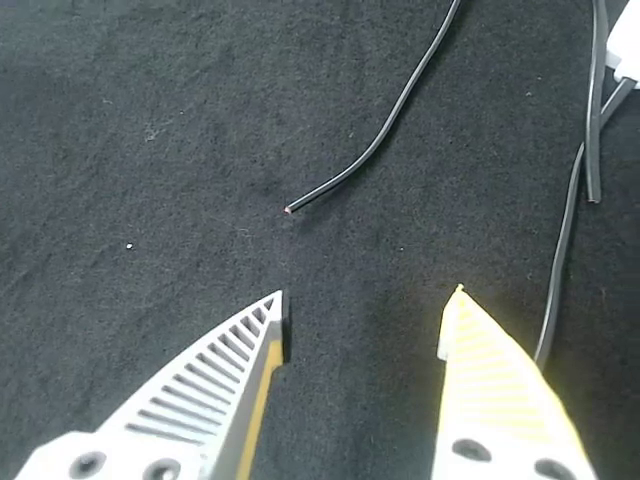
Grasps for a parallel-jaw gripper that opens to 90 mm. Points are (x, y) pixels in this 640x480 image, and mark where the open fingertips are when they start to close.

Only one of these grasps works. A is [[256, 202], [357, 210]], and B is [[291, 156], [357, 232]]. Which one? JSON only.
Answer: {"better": "B", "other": "slips"}

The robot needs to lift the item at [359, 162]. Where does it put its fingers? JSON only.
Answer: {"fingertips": [[303, 141], [352, 239]]}

